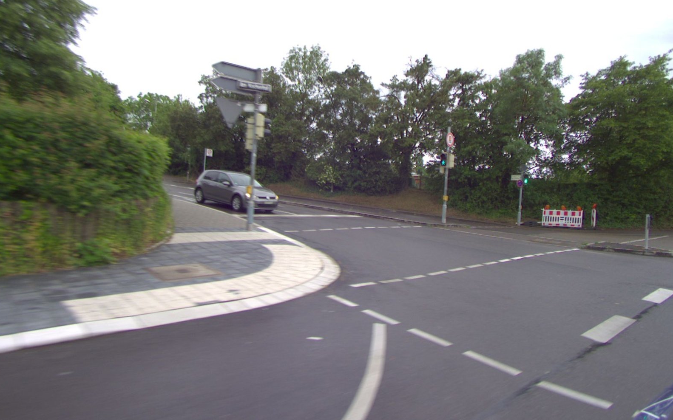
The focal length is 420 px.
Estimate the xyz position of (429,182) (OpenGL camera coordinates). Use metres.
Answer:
(6.60, 1.89, -30.38)

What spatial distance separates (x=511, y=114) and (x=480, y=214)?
6214 millimetres

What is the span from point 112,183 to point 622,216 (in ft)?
94.4

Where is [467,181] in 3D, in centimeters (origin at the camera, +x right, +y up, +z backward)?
(955, 203, -3124)

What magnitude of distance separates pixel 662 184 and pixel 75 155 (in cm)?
3078

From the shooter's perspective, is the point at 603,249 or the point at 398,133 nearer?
the point at 603,249

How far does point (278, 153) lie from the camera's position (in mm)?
35042

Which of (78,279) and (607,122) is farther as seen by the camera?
(607,122)

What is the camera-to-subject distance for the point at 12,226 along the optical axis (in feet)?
19.4

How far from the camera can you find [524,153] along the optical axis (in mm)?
24224

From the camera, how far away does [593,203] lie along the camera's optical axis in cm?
2593

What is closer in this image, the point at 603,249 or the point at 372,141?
the point at 603,249

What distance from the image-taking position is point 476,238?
13847 millimetres

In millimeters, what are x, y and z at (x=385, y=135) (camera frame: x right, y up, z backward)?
(3370, 4918, -29106)

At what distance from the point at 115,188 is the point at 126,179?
668 mm

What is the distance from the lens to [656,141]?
23.8 metres

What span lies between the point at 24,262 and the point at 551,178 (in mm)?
28293

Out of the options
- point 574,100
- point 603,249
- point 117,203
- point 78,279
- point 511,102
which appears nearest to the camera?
point 78,279

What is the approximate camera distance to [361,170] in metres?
31.8

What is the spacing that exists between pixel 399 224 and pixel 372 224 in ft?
4.32

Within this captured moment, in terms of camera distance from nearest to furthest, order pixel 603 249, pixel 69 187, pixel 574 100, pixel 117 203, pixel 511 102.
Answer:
pixel 69 187 < pixel 117 203 < pixel 603 249 < pixel 511 102 < pixel 574 100

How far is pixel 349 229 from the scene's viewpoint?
43.4 feet

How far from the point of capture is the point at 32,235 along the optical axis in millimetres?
5986
